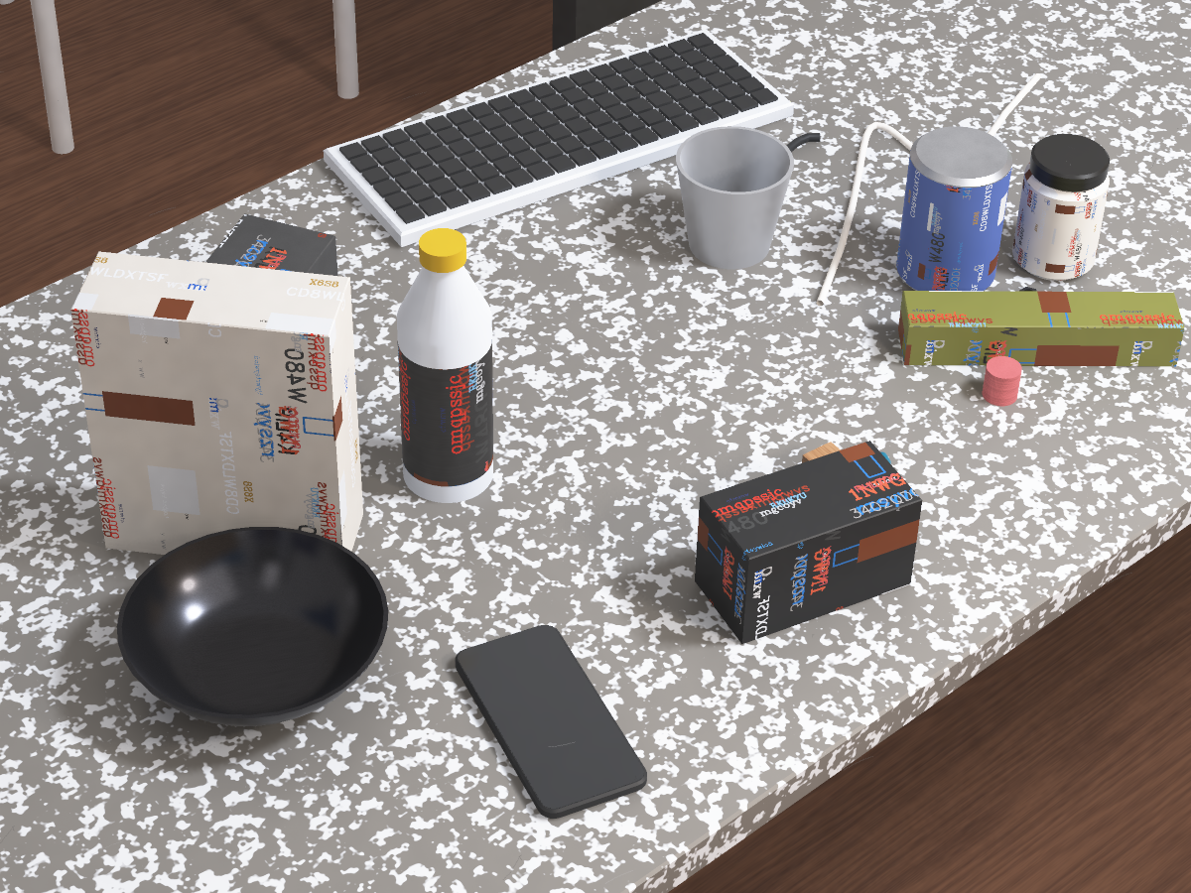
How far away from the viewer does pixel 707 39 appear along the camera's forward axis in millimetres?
2133

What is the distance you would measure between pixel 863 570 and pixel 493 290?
0.408 m

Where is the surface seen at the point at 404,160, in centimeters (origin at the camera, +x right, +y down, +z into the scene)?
(-14.9, -22.3, 199.9)

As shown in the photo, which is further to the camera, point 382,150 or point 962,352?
point 382,150

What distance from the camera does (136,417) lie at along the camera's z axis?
160.4 cm

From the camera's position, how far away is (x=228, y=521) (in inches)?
65.09

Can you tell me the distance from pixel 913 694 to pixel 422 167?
2.066ft

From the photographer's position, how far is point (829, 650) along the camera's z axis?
1629 mm

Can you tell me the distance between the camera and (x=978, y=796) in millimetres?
2495

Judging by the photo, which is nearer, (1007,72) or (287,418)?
(287,418)

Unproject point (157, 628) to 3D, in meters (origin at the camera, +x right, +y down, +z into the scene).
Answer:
(-0.274, 0.114, 1.605)

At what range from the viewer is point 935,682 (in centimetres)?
161.8

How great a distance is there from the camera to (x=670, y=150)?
2.026m

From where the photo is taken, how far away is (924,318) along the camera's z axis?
1826 millimetres

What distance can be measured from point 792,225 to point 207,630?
1.960ft

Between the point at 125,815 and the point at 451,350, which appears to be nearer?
the point at 125,815

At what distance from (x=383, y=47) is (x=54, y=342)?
5.573 feet
